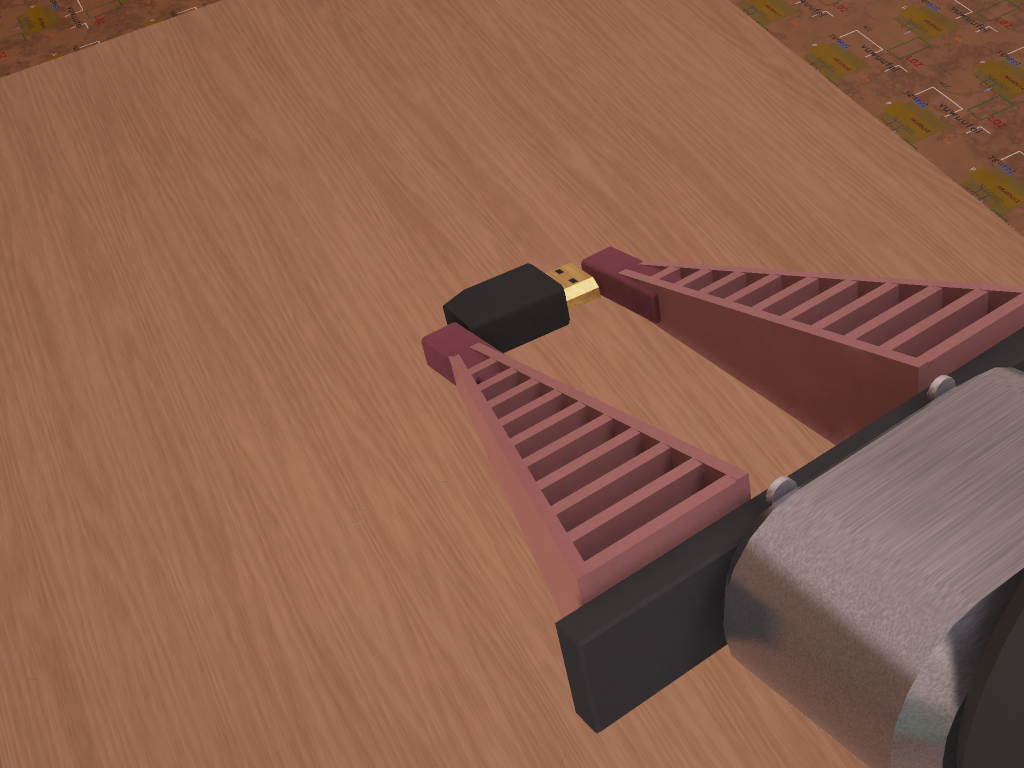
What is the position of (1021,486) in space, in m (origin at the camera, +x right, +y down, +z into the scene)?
(0.067, 0.013, 0.147)

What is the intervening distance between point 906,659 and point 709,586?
0.03 m

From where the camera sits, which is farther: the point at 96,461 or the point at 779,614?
the point at 96,461

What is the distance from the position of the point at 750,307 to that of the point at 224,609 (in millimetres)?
449

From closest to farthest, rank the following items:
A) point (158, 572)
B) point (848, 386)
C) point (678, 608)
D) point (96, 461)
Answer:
point (678, 608) < point (848, 386) < point (158, 572) < point (96, 461)

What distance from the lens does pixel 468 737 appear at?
53.7 centimetres

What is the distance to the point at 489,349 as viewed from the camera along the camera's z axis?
0.23 metres

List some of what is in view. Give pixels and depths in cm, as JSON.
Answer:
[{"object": "plug", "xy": [521, 304], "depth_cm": 23.8}]

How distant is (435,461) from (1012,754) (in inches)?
20.74

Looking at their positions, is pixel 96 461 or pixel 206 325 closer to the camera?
pixel 96 461

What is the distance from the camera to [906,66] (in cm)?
199.3

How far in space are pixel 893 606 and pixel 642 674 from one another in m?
0.04

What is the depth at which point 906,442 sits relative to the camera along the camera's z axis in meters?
0.16

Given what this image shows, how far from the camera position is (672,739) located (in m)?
0.53

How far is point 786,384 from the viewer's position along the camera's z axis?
0.21 m

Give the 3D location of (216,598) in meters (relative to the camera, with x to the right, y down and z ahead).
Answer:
(-0.158, 0.115, 0.597)

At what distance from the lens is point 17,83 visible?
2.996 ft

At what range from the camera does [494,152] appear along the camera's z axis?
2.648ft
